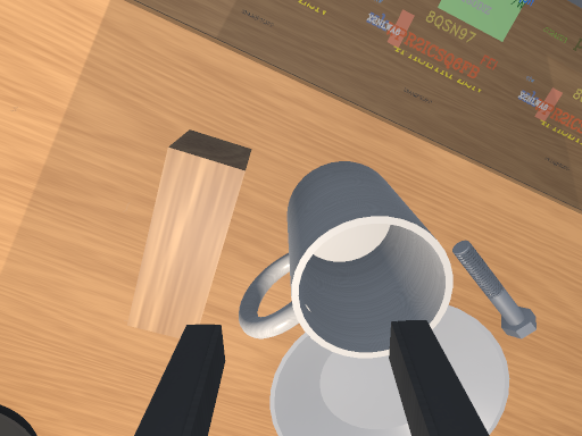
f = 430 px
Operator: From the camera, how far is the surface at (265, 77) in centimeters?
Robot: 23
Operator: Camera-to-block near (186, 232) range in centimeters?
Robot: 21
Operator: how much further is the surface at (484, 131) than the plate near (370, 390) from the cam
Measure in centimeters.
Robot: 67
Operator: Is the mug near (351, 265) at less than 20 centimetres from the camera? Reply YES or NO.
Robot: NO
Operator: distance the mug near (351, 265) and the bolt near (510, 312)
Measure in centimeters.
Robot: 11
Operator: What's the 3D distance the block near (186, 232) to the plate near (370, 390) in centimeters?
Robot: 18
